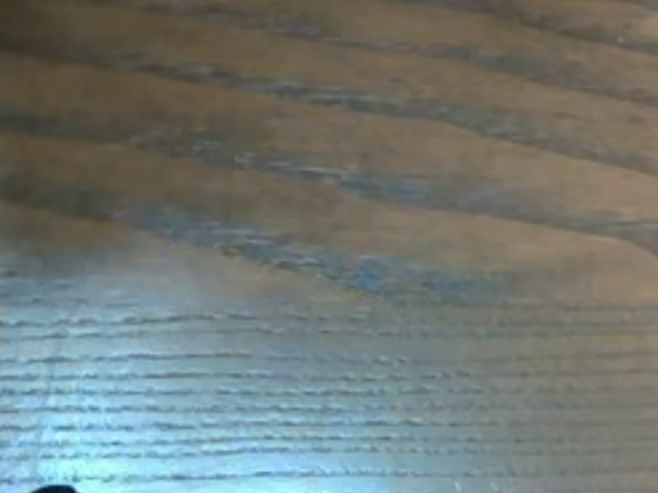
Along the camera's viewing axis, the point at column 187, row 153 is 16 cm out.
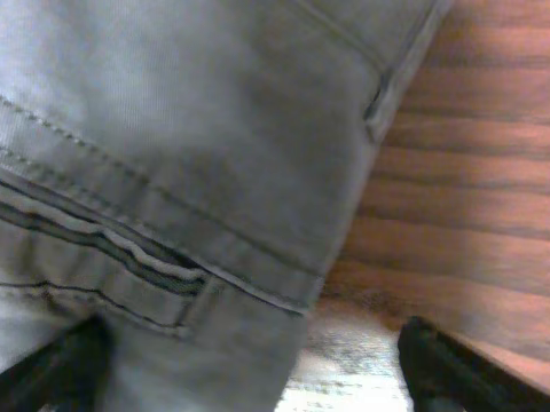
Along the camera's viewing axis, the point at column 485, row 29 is 9 cm out.
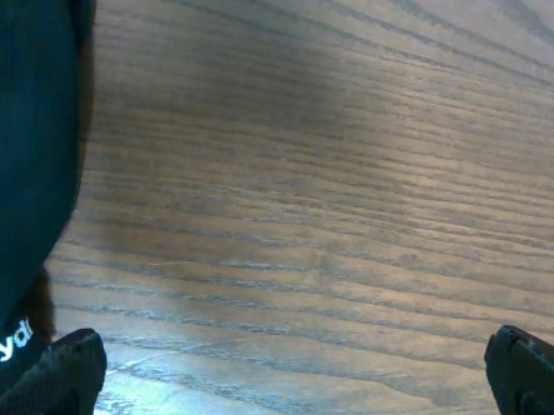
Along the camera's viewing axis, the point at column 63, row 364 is 8 cm out.
